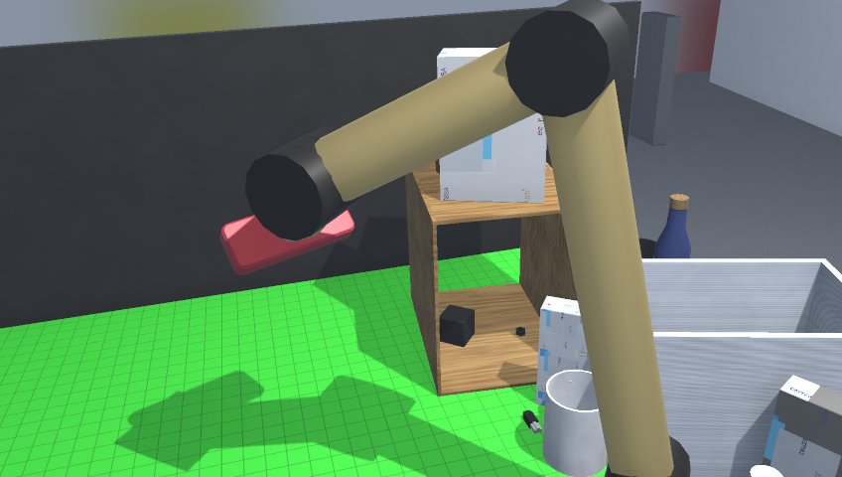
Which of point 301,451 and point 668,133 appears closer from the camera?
point 301,451

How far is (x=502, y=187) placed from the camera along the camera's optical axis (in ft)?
3.196

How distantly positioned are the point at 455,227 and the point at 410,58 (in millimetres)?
372

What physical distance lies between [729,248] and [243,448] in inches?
96.77

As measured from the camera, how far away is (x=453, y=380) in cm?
108.5

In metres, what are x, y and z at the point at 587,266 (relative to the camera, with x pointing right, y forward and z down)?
(0.158, 0.643, 0.027)

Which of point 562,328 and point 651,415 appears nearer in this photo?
point 651,415

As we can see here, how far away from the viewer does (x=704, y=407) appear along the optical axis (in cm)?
83.8

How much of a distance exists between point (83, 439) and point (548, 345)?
695mm

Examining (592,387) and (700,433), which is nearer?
(700,433)

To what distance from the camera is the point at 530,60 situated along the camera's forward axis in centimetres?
57.0

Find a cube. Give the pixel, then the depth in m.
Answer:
[457,325], 1.153 m

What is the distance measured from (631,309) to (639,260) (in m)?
0.047

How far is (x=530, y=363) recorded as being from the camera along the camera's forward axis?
1.118 m

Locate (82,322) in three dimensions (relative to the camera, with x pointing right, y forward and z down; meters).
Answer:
(-0.646, 1.296, 0.160)

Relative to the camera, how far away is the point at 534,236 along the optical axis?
122.4 centimetres

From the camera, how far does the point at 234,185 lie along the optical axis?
1291mm

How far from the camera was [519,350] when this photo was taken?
1.153m
